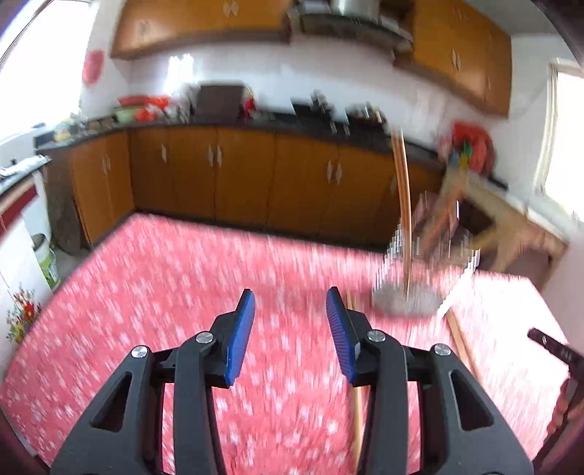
- How far does point column 285, row 138 lie from the point of view of this shot?
a) 1.23 metres b) 1.90 metres
- a)
- Depth check: is point column 250, row 73 in front of point column 337, row 255 from the camera's point of view?
a) No b) Yes
- a)
- For point column 280, row 326 and point column 187, row 120, which is farther from the camera?
a) point column 280, row 326 b) point column 187, row 120
- b)
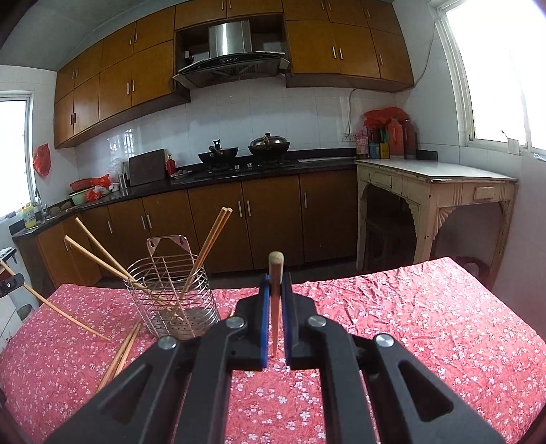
- How far does point column 327, row 185 lie from the point of view of this shot?
a) 1.41 metres b) 0.32 metres c) 2.95 metres d) 0.67 metres
- a)
- Depth check: is point column 324, row 298 in front of point column 127, row 85 from the camera's point of view?
a) No b) Yes
- b)
- For point column 400, row 213 and point column 125, row 148, which is farther from the camera?
a) point column 400, row 213 b) point column 125, row 148
- b)
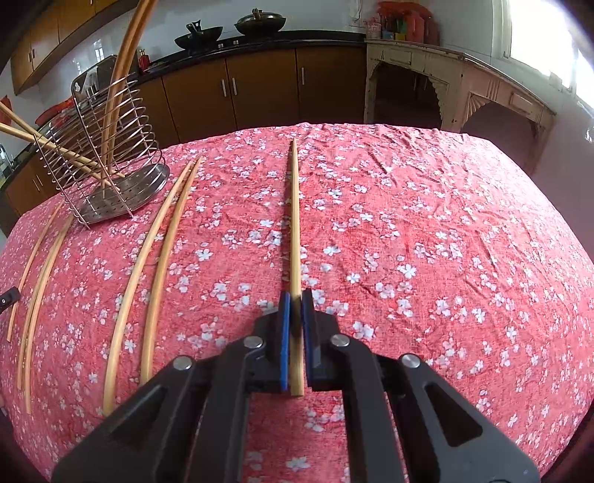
- How far does point column 156, row 177 lie from the point of view of this shot?
a) 0.10 metres b) 0.21 metres
- b)
- Depth check: is point column 162, row 287 in front of point column 198, row 111 from the camera's point of view?
a) Yes b) No
- a)
- For point column 239, row 375 and point column 348, row 91, which is farther from the camera?
a) point column 348, row 91 b) point column 239, row 375
- a)
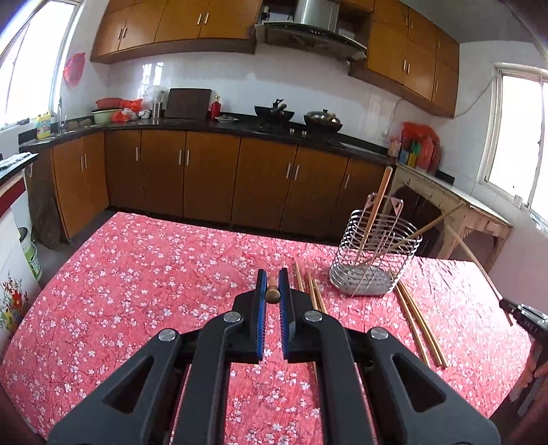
- How far does point column 296, row 187 lie from the point of view of this shot?
a) 1.45 metres b) 0.55 metres c) 2.36 metres d) 0.89 metres
- a)
- Depth check: is point column 240, row 114 in front of point column 223, row 310 from the camera's point of view?
a) Yes b) No
- b)
- For point column 243, row 177 and point column 345, row 310, which is farther from the camera?
a) point column 243, row 177 b) point column 345, row 310
- a)
